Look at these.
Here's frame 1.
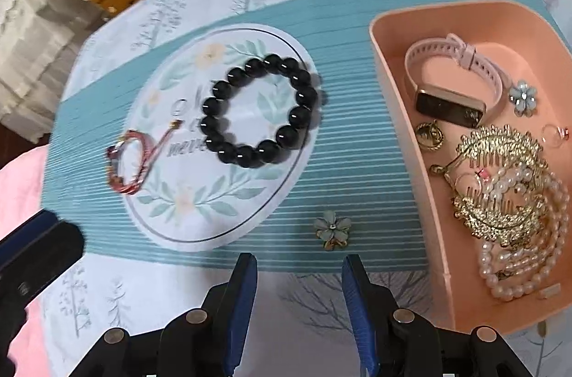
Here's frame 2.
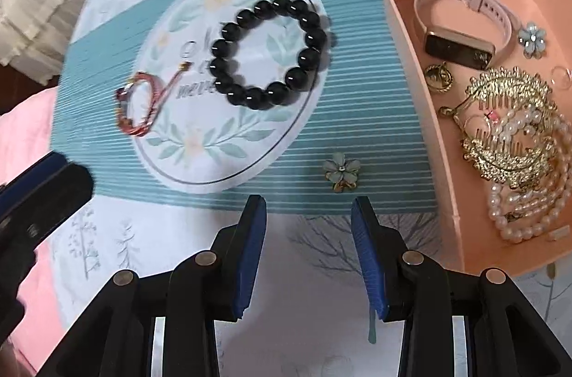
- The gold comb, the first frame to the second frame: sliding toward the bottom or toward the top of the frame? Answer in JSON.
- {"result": "toward the top"}
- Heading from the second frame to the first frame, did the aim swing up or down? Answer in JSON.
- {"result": "up"}
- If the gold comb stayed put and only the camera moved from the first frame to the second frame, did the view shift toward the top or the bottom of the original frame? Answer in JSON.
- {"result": "the bottom"}
